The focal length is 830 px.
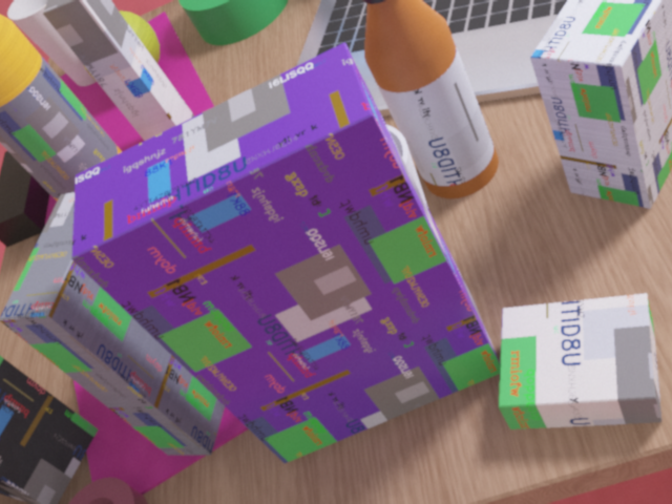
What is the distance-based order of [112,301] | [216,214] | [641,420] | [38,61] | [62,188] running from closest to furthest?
[216,214] < [641,420] < [112,301] < [38,61] < [62,188]

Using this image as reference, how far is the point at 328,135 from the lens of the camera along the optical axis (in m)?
0.367

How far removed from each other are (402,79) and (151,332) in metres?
0.238

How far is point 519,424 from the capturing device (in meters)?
0.491

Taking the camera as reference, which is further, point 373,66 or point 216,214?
point 373,66

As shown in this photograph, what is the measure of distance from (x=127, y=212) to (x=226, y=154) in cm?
5.4

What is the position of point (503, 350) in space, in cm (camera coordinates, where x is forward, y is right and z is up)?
(49.9, 10.1, -5.9)

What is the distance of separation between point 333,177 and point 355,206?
22 millimetres

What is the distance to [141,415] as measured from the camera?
538 millimetres

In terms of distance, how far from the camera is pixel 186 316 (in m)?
0.430

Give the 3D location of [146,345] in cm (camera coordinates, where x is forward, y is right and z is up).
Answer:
(52.3, -11.8, -5.9)

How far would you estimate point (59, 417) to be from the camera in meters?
0.599

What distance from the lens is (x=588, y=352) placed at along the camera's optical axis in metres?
0.475

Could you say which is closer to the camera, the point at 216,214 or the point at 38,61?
the point at 216,214

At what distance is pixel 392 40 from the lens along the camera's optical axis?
0.534 metres

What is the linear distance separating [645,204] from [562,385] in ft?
0.516

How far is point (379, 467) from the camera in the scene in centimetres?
51.8
